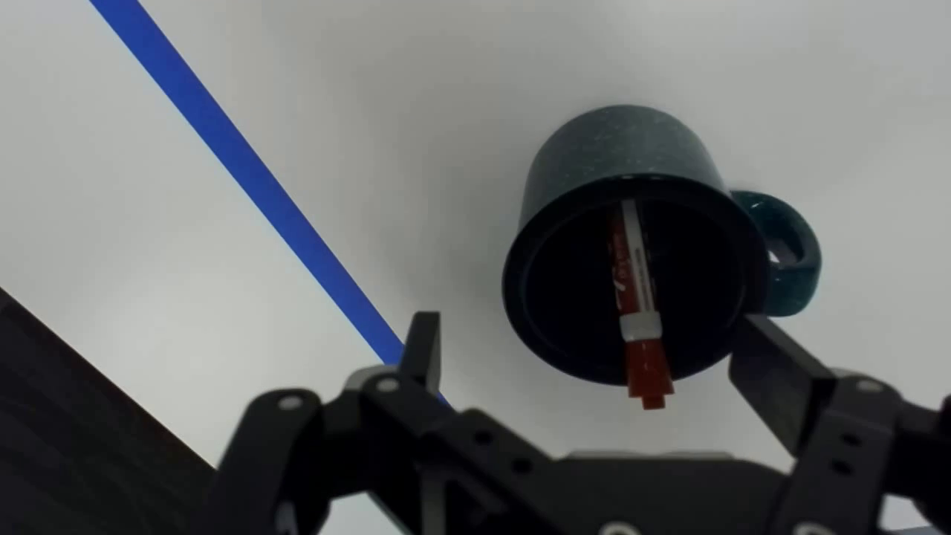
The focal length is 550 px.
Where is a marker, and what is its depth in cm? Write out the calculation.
Pixel: (637, 305)
Edges: (619, 216), (654, 408)
Span in the image = √((654 - 619)² + (408 - 216)²) = 195 px
Real span ≈ 8.0 cm
Distance = focal length · real span / span in the image = 550 · 8.0 / 195 = 22.6 cm
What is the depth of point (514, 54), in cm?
25.2
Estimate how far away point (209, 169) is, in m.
0.32
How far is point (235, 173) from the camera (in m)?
0.31
